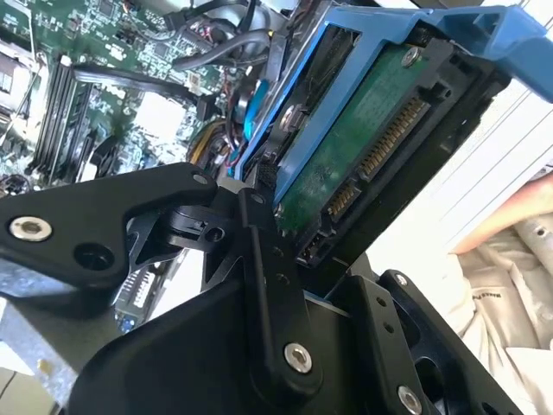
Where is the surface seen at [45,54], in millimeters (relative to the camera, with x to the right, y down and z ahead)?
(-233, -155, 343)

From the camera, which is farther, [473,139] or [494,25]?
[473,139]

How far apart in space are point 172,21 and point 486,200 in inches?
17.61

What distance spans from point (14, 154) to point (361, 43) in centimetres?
43.7

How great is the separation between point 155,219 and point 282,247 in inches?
1.41

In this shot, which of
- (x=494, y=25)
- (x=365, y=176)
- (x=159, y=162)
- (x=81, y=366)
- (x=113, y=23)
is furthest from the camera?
(x=159, y=162)

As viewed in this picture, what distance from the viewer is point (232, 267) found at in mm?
95

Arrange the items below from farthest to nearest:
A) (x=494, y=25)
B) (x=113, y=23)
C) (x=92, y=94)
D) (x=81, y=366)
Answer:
(x=92, y=94) > (x=113, y=23) > (x=494, y=25) > (x=81, y=366)

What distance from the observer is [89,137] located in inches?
15.10

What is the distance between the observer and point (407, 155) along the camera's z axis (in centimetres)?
9.0

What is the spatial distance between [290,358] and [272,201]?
7.3 cm

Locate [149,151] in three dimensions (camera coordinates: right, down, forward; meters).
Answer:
(-0.148, -0.065, 0.400)

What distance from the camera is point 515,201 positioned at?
0.572m

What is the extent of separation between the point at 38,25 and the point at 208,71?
6.60 inches

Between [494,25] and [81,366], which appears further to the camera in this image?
[494,25]

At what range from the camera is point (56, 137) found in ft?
1.250

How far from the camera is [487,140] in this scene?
42.0cm

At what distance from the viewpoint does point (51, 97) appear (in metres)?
0.362

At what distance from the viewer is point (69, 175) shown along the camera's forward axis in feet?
1.311

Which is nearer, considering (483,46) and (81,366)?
(81,366)

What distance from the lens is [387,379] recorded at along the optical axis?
69mm

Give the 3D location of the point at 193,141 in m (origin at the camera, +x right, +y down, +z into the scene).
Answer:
(-0.078, -0.062, 0.326)

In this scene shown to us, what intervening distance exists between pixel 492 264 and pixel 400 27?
2.362 ft
